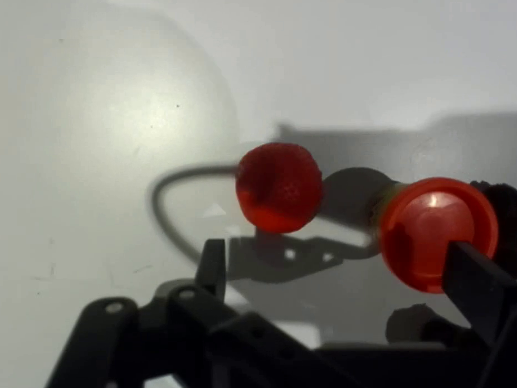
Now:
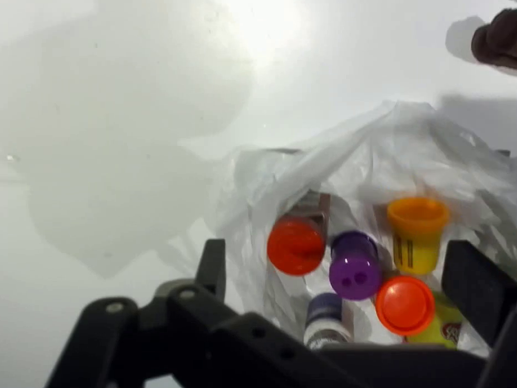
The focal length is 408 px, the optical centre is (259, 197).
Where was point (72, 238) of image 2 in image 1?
out of view
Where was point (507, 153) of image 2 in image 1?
out of view
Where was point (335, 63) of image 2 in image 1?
hidden
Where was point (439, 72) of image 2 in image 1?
hidden
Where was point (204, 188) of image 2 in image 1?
out of view
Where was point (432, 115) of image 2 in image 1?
out of view
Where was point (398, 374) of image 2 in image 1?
on the gripper
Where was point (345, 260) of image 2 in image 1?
out of view
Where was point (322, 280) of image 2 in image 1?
out of view
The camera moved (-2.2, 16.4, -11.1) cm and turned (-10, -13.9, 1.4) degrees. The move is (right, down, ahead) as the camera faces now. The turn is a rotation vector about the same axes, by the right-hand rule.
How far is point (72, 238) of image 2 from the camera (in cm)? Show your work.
Match in image 1: out of view, so can't triangulate
Estimated depth ≈ 48.3 cm
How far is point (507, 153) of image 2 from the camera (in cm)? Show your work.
Match in image 1: out of view, so can't triangulate
Estimated depth ≈ 35.3 cm
